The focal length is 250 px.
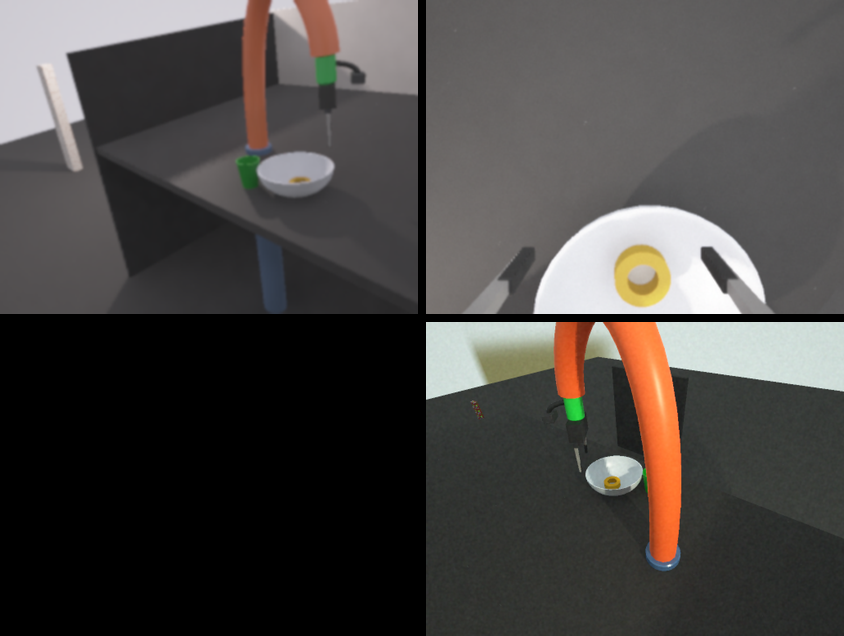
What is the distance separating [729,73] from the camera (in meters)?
0.27

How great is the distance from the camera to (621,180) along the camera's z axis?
10.62 inches

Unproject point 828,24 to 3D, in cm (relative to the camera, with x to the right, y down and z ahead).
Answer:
(20.0, -14.0, 27.7)

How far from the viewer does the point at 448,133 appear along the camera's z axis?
0.810 ft

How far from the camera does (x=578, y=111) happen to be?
259 mm

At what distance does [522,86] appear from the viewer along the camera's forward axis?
25.0cm

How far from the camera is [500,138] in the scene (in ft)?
0.83

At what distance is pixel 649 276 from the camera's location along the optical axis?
0.28m

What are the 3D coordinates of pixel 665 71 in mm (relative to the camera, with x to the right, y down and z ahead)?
(31, -89, 264)

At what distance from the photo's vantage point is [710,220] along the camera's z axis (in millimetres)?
284

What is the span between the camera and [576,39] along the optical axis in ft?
0.83
